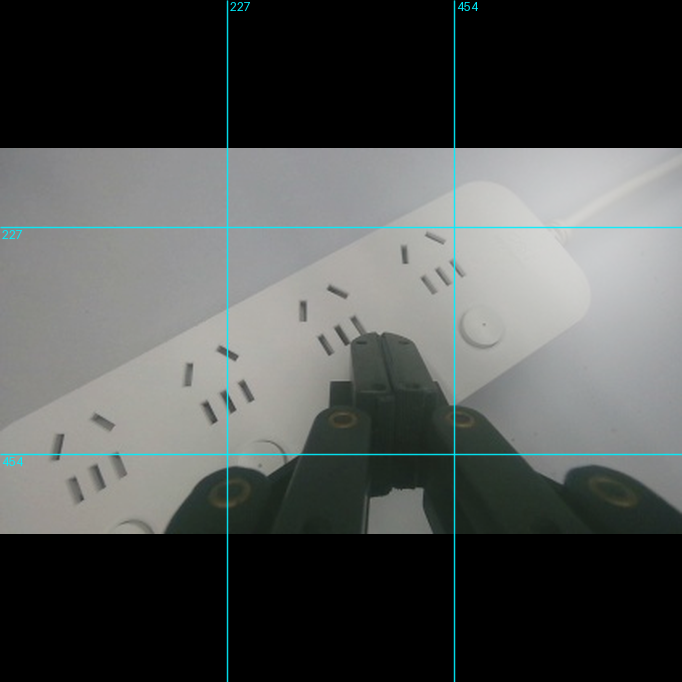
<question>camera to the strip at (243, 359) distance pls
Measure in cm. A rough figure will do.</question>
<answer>11cm</answer>
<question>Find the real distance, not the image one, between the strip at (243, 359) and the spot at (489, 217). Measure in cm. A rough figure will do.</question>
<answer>10cm</answer>
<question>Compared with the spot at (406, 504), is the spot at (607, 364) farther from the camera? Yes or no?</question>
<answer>Yes</answer>
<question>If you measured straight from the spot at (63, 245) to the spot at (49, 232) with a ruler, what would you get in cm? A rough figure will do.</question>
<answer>1cm</answer>
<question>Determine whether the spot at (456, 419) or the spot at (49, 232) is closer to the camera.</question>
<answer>The spot at (456, 419)</answer>
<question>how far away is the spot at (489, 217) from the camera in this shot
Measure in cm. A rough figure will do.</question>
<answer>13cm</answer>
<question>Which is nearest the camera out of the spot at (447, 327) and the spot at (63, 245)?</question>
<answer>The spot at (447, 327)</answer>
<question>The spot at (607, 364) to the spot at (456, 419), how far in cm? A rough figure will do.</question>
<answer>12cm</answer>
